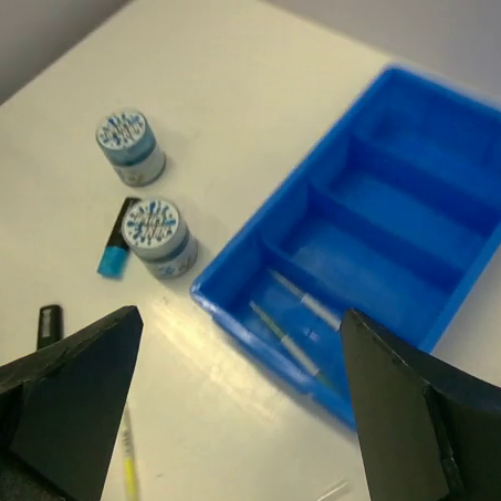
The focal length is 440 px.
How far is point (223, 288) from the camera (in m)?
0.430
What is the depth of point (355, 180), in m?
0.514
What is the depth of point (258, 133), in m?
0.567
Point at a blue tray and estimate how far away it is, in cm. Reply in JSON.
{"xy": [379, 209], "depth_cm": 49.4}
